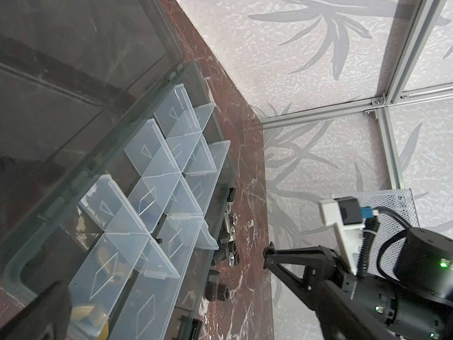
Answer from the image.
Distance from the end of the fingers to the lid at (12, 45), please. Give it in millimetres.
approximately 204 mm
